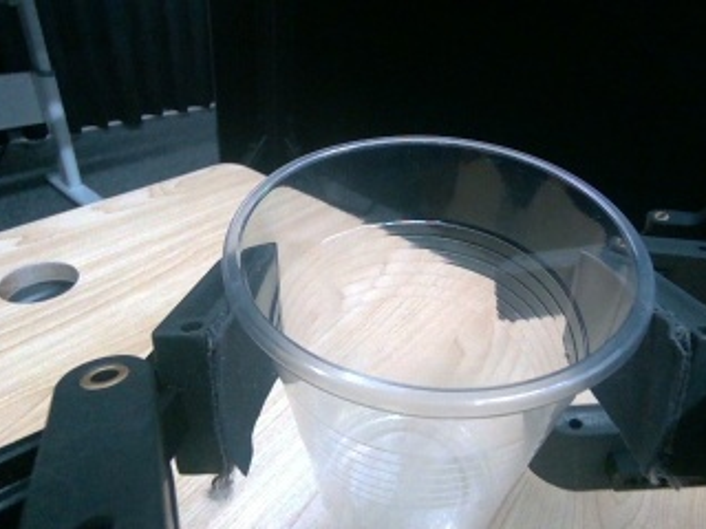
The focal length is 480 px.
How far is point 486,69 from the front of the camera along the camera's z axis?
93.3cm

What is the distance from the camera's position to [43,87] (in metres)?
1.48

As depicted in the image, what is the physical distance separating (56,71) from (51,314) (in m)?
2.05

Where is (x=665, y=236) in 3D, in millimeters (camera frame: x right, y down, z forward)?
(113, -10, 166)

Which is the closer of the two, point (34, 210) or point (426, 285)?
point (426, 285)

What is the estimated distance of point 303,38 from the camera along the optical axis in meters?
1.29

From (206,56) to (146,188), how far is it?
2.18 metres

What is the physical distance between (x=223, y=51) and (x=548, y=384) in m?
1.61

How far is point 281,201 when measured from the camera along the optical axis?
9.2cm

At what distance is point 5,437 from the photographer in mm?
255

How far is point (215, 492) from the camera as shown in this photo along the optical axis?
23.8 centimetres

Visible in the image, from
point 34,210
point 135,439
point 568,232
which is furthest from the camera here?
point 34,210

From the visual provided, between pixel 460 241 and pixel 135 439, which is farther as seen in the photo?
pixel 460 241

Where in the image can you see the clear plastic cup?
[433,331]

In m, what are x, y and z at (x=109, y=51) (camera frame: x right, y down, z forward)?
(-1.018, -0.894, 2.062)

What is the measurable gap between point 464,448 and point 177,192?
1.561ft

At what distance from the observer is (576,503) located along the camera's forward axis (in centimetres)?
24.6

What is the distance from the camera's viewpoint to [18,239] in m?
0.40
